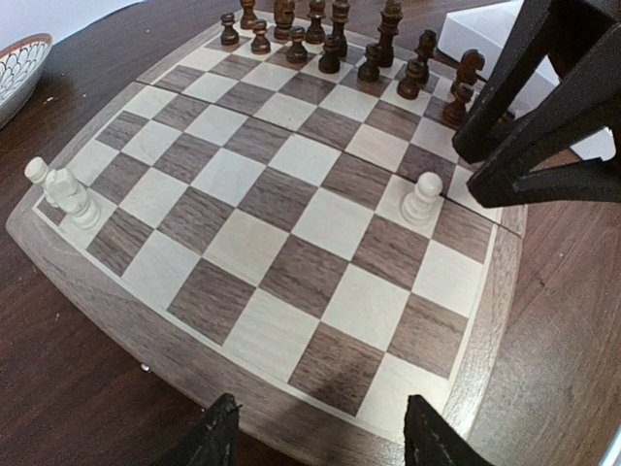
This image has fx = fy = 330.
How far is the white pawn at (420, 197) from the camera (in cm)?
15.2
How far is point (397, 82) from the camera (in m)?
0.213
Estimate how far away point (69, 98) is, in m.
0.236
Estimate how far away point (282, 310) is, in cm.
13.5
